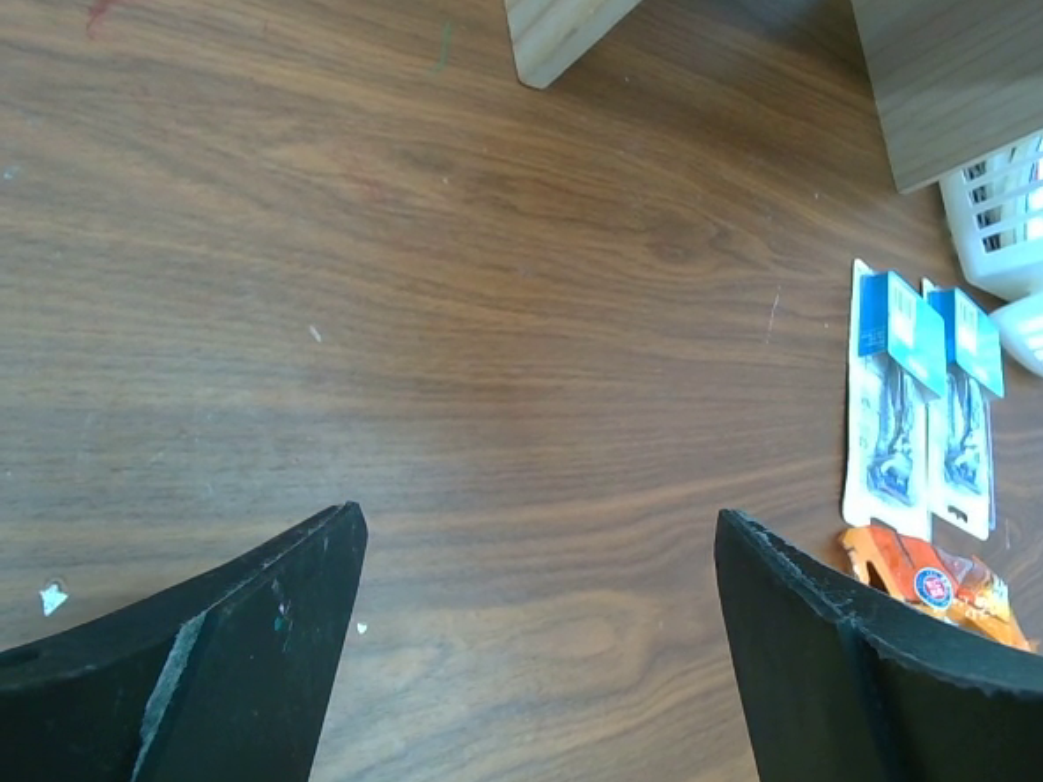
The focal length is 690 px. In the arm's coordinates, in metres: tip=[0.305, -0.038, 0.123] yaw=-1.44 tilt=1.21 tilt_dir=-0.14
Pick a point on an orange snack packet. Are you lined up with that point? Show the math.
Orange snack packet: pixel (957, 590)
Going straight down, the gripper lands at: (351, 554)
Gap right in the picture ~ 0.367 m
Gap up in the picture ~ -0.007 m
Picture right, in the arm's axes = (cos(yaw), sin(yaw)) = (cos(-1.44), sin(-1.44)) = (0.130, -0.991)
Picture up, in the arm's axes = (-sin(yaw), cos(yaw)) = (0.991, 0.130)
Move = gap right * picture right + gap up * picture up = 0.367 * (0.130, -0.991) + (-0.007) * (0.991, 0.130) = (0.041, -0.365) m
Goal = tip + move = (0.305, -0.038) + (0.041, -0.365) = (0.346, -0.403) m
Distance to move = sqrt(0.041**2 + (-0.365)**2) = 0.367 m
Lined up (within 0.02 m)? 0.367 >= 0.02, so no
